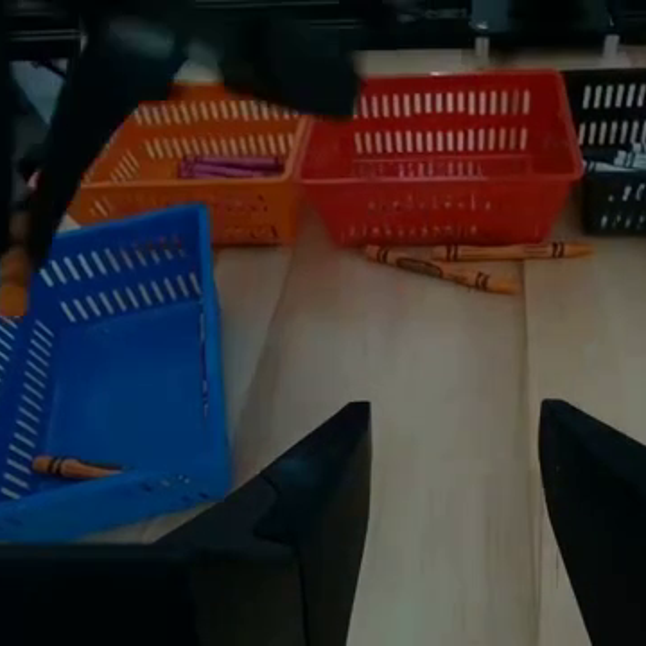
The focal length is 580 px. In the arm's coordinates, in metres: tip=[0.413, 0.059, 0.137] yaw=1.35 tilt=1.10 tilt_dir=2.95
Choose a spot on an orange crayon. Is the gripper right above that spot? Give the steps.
Orange crayon: at (481, 280)
Going straight down, the gripper lands at: (454, 636)
Offset right in the picture ≈ 0.026 m
Offset up in the picture ≈ 0.176 m
Picture right, in the arm's axes = (cos(yaw), sin(yaw)) = (cos(1.35), sin(1.35)) = (0.219, 0.976)
Picture up, in the arm's axes = (-sin(yaw), cos(yaw)) = (-0.976, 0.219)
Move = offset right × picture right + offset up × picture up = 0.026 × (0.219, 0.976) + 0.176 × (-0.976, 0.219) = (-0.166, 0.064) m
Goal = tip + move = (0.413, 0.059) + (-0.166, 0.064) = (0.247, 0.123) m
Length of the move = √((-0.166)² + 0.064²) = 0.178 m
Lined up (within 0.02 m)? 0.178 ≥ 0.02, so no
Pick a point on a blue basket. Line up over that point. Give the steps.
Blue basket: at (83, 383)
Going straight down, the gripper lands at: (454, 636)
Offset right in the picture ≈ -0.184 m
Offset up in the picture ≈ 0.122 m
Picture right, in the arm's axes = (cos(yaw), sin(yaw)) = (cos(1.35), sin(1.35)) = (0.219, 0.976)
Picture up, in the arm's axes = (-sin(yaw), cos(yaw)) = (-0.976, 0.219)
Move = offset right × picture right + offset up × picture up = -0.184 × (0.219, 0.976) + 0.122 × (-0.976, 0.219) = (-0.159, -0.153) m
Goal = tip + move = (0.413, 0.059) + (-0.159, -0.153) = (0.254, -0.094) m
Length of the move = √((-0.159)² + (-0.153)²) = 0.221 m
Lined up before moving (within 0.02 m)? 0.221 ≥ 0.02, so no
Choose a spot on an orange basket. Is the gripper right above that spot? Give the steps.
Orange basket: at (210, 122)
Going straight down, the gripper lands at: (454, 636)
Offset right in the picture ≈ -0.149 m
Offset up in the picture ≈ 0.315 m
Picture right, in the arm's axes = (cos(yaw), sin(yaw)) = (cos(1.35), sin(1.35)) = (0.219, 0.976)
Picture up, in the arm's axes = (-sin(yaw), cos(yaw)) = (-0.976, 0.219)
Move = offset right × picture right + offset up × picture up = -0.149 × (0.219, 0.976) + 0.315 × (-0.976, 0.219) = (-0.340, -0.076) m
Goal = tip + move = (0.413, 0.059) + (-0.340, -0.076) = (0.073, -0.017) m
Length of the move = √((-0.340)² + (-0.076)²) = 0.348 m
Lined up (within 0.02 m)? 0.348 ≥ 0.02, so no
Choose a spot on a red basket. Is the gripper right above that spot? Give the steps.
Red basket: at (442, 160)
Going straight down, the gripper lands at: (454, 636)
Offset right in the picture ≈ 0.010 m, ignoring height (the point only appears left of the landing spot because of the viewpoint)
Offset up in the picture ≈ 0.292 m
Picture right, in the arm's axes = (cos(yaw), sin(yaw)) = (cos(1.35), sin(1.35)) = (0.219, 0.976)
Picture up, in the arm's axes = (-sin(yaw), cos(yaw)) = (-0.976, 0.219)
Move = offset right × picture right + offset up × picture up = 0.010 × (0.219, 0.976) + 0.292 × (-0.976, 0.219) = (-0.283, 0.074) m
Goal = tip + move = (0.413, 0.059) + (-0.283, 0.074) = (0.130, 0.133) m
Length of the move = √((-0.283)² + 0.074²) = 0.293 m
Lined up (within 0.02 m)? 0.293 ≥ 0.02, so no
